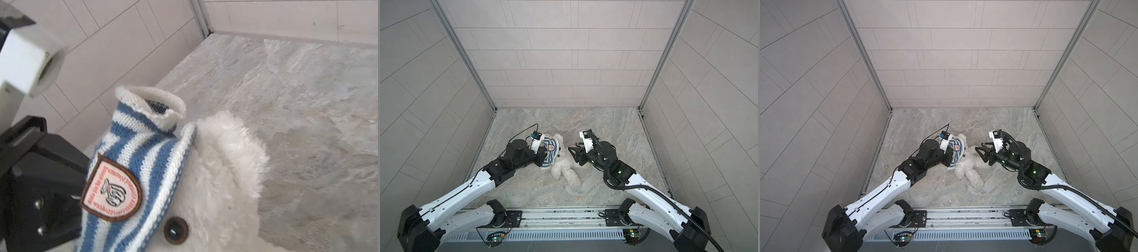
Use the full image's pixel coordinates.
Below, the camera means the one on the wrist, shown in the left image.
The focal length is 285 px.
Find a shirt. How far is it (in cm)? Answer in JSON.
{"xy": [136, 187], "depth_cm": 17.4}
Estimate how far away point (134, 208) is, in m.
0.17
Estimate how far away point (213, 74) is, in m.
0.69
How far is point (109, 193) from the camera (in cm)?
17.5
